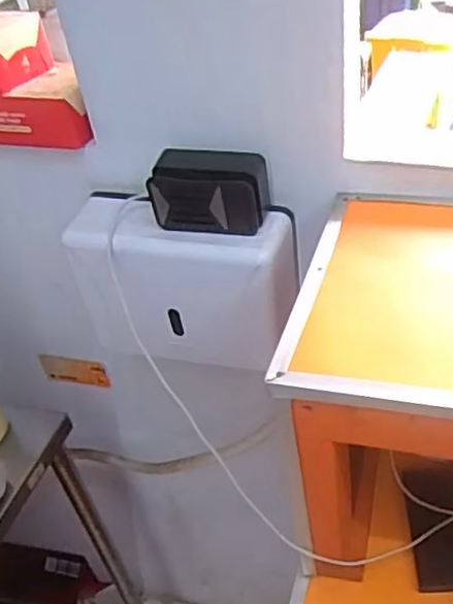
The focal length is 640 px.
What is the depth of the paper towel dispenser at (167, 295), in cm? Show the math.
Edge pixels: (75, 280), (298, 281)
Actual span ≈ 27.7 cm
Span in the image = √((298 - 75)² + (281 - 280)²) = 223 px
Depth = focal length × actual span / span in the image = 640 × 27.7 / 223 = 79.5 cm
